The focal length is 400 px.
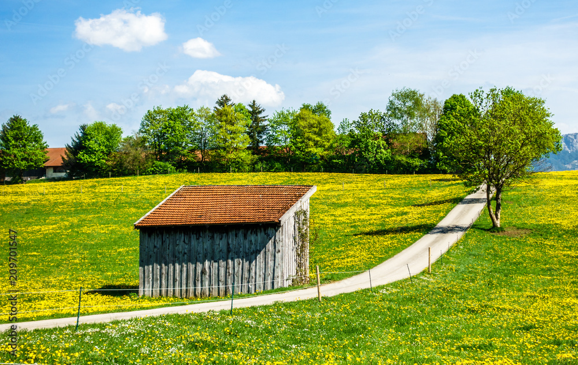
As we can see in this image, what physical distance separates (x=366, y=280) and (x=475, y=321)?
9.04 m

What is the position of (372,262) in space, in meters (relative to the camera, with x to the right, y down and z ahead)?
(6.26, 6.00, 30.28)

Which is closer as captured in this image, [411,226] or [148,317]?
[148,317]

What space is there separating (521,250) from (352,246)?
13154 mm

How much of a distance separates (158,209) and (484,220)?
32.5 meters

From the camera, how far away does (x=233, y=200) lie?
82.6ft

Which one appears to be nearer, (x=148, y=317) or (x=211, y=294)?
(x=148, y=317)

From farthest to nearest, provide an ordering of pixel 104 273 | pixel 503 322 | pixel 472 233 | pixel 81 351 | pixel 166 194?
pixel 166 194 → pixel 472 233 → pixel 104 273 → pixel 503 322 → pixel 81 351

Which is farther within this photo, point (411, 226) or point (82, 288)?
point (411, 226)

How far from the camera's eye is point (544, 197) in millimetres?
50156

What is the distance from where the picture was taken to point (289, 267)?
23688mm

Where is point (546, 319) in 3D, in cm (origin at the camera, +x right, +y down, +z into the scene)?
(1128, 599, 1769)

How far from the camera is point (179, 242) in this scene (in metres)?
22.5

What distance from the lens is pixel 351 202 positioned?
178 ft

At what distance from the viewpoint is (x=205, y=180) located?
7569 centimetres

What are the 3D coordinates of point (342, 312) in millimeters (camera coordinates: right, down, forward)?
(2432, 5904, 18375)

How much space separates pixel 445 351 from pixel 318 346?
433cm

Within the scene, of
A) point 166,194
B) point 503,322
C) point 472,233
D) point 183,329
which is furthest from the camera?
point 166,194

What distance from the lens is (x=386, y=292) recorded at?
2230 cm

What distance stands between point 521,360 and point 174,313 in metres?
13.3

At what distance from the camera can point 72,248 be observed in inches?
1401

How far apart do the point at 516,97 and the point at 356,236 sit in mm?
20745

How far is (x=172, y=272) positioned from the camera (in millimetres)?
22453
